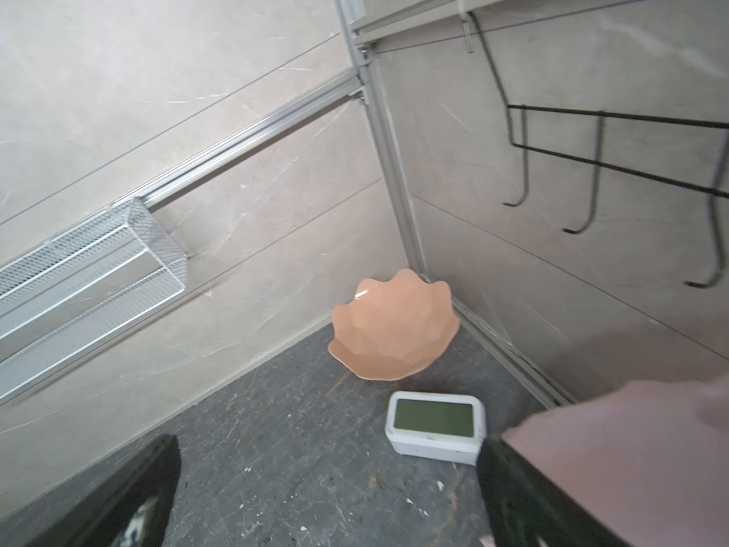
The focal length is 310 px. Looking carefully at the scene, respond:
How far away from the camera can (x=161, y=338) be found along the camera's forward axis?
61.0 centimetres

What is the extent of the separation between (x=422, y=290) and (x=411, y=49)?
0.392m

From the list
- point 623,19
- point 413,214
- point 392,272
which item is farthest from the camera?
point 392,272

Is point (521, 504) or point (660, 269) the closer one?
point (521, 504)

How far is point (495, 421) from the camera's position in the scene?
1.564ft

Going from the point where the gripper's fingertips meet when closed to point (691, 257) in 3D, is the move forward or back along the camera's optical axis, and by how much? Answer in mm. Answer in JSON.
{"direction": "forward", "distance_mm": 190}

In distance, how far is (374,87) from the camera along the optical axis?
0.551 meters

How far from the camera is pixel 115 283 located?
1.714 ft

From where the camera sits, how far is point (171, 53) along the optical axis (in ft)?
1.396

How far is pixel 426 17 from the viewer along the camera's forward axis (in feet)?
1.184

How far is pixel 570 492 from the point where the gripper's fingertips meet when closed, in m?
0.253

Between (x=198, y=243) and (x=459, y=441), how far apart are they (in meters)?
0.536

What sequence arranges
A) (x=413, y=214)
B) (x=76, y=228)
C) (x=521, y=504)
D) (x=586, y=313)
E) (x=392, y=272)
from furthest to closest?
(x=392, y=272) > (x=413, y=214) > (x=76, y=228) > (x=586, y=313) > (x=521, y=504)

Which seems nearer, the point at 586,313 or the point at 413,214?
the point at 586,313

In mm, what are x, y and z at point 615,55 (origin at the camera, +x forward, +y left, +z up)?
(256, -187, 154)

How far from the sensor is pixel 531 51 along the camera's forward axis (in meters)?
0.304

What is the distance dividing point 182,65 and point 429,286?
555 millimetres

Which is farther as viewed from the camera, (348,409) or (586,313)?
(348,409)

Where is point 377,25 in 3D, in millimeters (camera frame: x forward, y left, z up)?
(464, -17, 348)

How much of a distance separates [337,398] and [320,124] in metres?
0.483

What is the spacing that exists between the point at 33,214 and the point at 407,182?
2.152 feet

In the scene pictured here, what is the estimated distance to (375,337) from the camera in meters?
0.649

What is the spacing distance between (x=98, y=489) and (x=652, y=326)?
44.8 centimetres

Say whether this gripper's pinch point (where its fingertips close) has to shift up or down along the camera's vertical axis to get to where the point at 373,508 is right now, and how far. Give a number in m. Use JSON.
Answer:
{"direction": "down", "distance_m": 0.262}

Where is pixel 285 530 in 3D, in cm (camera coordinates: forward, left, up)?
(44.6, 11.9, -36.0)

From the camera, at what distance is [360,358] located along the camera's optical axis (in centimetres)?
59.3

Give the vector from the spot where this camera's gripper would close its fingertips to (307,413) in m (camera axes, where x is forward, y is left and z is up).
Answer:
(0.482, 0.099, -0.200)
